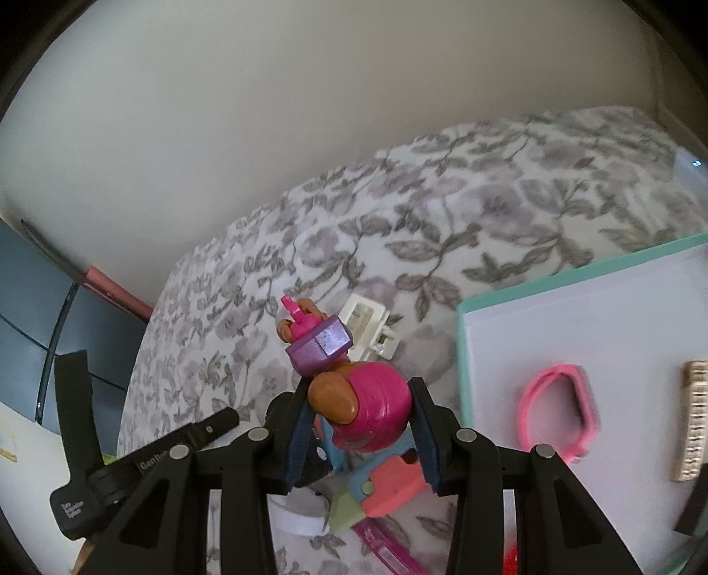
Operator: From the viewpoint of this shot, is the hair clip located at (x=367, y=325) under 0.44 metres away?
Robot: Yes
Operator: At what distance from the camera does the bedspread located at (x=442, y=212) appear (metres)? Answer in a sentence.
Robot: I'd say 0.251 metres.
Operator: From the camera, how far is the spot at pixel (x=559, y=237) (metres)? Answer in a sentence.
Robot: The camera is 0.180 metres from the spot at pixel (x=559, y=237).
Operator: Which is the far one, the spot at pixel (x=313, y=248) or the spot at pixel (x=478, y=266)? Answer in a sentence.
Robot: It would be the spot at pixel (x=313, y=248).
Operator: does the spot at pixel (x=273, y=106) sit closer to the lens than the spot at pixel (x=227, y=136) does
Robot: Yes
